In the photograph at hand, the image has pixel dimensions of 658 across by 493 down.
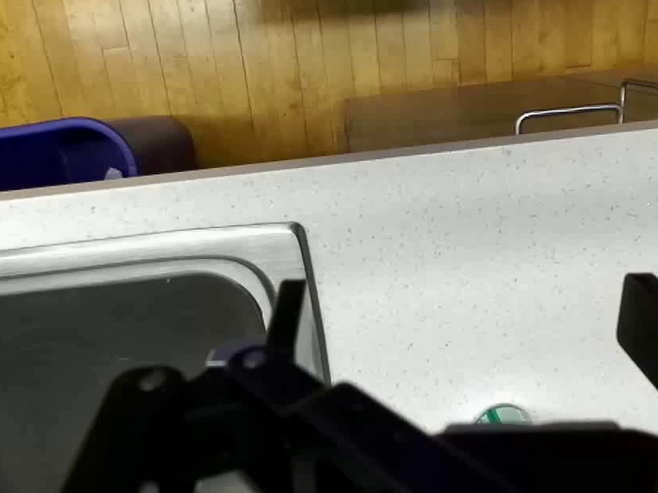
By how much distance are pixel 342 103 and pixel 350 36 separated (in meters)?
0.141

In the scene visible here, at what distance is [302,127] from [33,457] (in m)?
0.837

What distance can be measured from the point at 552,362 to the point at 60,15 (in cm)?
119.2

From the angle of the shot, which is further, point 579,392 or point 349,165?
point 579,392

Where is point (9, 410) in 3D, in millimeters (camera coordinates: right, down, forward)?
(-362, 186, 677)

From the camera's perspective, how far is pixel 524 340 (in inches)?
19.73

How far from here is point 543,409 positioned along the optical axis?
0.526m

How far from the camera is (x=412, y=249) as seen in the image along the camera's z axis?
472 mm

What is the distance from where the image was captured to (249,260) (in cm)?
47.4

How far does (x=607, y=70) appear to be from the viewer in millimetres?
1245

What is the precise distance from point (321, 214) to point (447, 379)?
190mm

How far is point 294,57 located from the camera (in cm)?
124.2

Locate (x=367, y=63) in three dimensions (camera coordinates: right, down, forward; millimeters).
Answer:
(85, -398, 1245)

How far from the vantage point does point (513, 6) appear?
3.925 ft

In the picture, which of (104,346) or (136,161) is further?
(136,161)

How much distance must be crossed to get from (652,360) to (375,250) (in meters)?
0.337

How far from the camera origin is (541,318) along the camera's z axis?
1.620ft

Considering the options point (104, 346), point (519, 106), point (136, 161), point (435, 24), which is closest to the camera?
point (104, 346)

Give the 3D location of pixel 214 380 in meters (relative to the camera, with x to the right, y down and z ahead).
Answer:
(-0.023, 0.027, 0.117)

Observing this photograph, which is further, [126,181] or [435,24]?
[435,24]

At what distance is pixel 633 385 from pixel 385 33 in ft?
3.042

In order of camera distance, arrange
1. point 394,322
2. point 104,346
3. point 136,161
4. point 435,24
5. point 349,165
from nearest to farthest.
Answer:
point 349,165 → point 394,322 → point 104,346 → point 136,161 → point 435,24

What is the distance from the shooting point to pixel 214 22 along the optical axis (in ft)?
4.002
